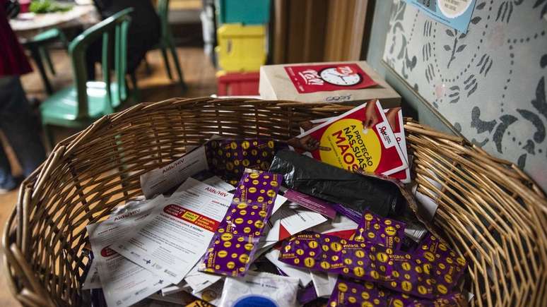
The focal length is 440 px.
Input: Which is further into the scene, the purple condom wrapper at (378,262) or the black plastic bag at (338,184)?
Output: The black plastic bag
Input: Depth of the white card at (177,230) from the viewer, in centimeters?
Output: 42.1 centimeters
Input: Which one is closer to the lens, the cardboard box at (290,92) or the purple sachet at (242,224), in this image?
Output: The purple sachet
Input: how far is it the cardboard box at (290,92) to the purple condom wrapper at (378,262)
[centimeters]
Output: 22.0 centimeters
